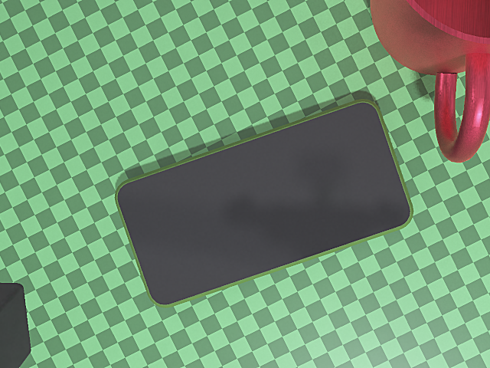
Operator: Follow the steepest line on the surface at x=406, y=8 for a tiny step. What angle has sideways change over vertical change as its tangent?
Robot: Approximately 0 degrees
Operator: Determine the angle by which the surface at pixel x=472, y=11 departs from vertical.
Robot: Approximately 90 degrees
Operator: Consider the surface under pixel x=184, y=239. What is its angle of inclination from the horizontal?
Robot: Approximately 0 degrees
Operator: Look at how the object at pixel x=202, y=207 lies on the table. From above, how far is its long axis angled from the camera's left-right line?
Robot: Approximately 19 degrees
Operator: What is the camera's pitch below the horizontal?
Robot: Approximately 83 degrees
